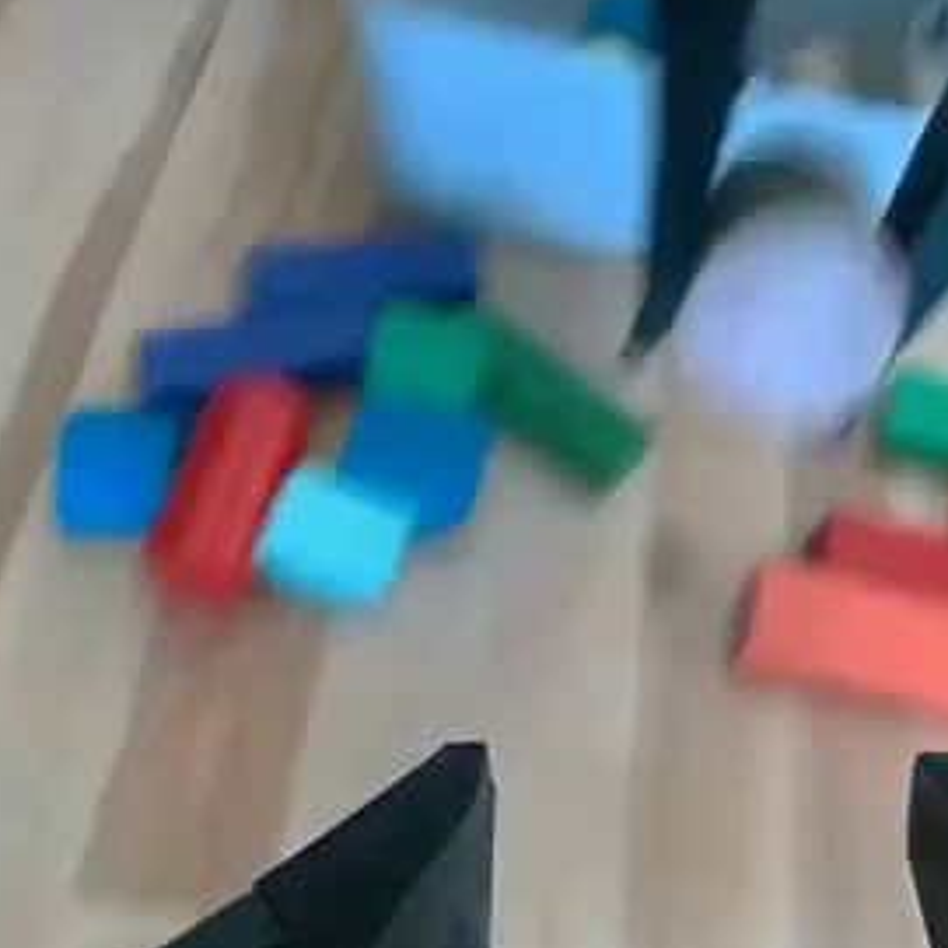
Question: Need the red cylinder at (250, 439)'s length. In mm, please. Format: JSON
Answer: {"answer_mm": 68}

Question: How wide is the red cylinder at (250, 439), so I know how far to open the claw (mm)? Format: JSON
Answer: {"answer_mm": 26}

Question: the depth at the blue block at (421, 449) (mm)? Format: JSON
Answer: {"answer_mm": 329}

